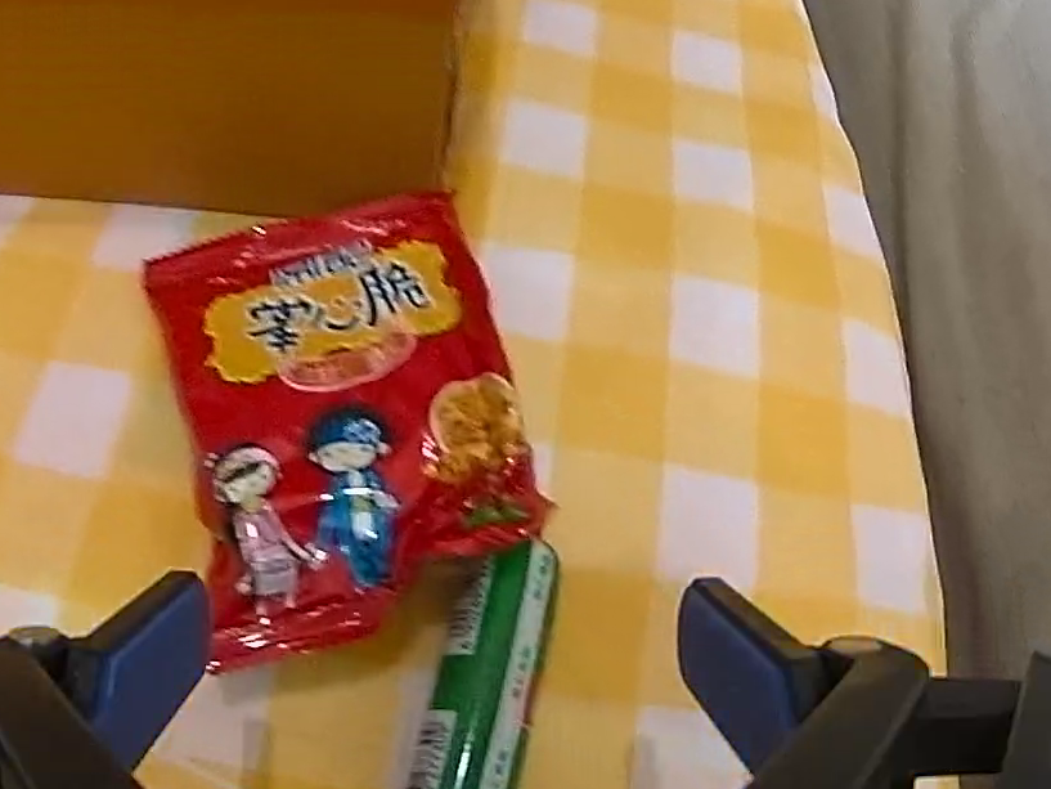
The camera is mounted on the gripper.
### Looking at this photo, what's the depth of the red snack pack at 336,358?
Approx. 23.1 centimeters

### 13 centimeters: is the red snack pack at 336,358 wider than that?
No

